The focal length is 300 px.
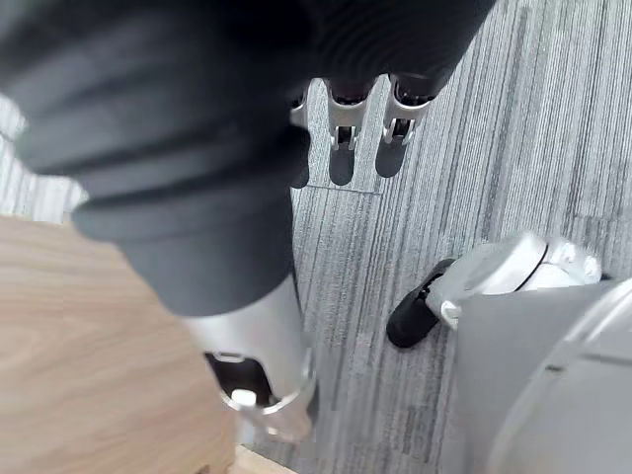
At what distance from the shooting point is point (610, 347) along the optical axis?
0.348 feet

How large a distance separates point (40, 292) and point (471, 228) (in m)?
0.626

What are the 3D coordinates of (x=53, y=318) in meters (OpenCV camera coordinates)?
(-0.270, 0.075, 0.321)

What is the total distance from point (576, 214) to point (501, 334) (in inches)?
18.50

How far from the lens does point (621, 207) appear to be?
1.551ft

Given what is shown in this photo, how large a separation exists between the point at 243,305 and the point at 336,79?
0.053m

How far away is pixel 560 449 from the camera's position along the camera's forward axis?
100mm

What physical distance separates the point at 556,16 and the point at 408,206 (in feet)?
1.428

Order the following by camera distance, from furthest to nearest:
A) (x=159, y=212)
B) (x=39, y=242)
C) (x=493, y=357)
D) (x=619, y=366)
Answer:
(x=39, y=242) → (x=493, y=357) → (x=619, y=366) → (x=159, y=212)

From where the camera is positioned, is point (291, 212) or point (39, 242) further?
point (39, 242)

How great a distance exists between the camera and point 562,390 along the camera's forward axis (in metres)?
0.112

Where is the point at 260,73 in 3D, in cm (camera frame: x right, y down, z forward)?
(-0.7, -2.8, 4.8)

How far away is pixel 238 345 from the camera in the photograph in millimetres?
71

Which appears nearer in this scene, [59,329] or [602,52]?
[59,329]

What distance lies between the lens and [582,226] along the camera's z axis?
0.488 m

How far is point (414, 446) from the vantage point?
21.32 inches

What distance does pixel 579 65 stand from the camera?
51.3 cm

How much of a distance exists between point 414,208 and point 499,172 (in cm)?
15.6

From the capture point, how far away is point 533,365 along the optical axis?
136 millimetres

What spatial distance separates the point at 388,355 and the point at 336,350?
0.337 ft

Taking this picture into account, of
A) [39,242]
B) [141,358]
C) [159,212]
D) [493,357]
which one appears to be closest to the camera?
[159,212]

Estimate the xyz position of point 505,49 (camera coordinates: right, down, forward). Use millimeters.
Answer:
(374, -373, 557)

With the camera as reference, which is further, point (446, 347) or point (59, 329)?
point (446, 347)
